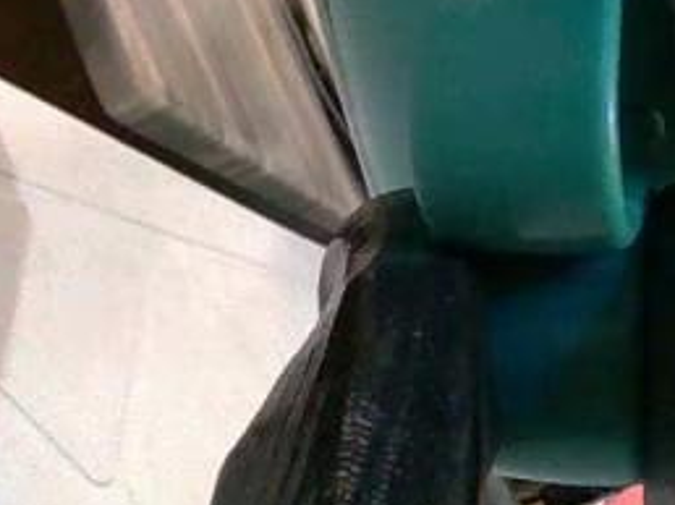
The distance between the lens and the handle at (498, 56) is 7.2 centimetres.
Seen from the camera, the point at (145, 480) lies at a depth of 21.6 centimetres.
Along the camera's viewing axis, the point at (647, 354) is 8.1 centimetres out.
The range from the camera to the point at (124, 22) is 36.3 centimetres.
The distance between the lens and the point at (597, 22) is 6.9 centimetres.
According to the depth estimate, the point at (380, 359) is 7.0 centimetres from the camera.
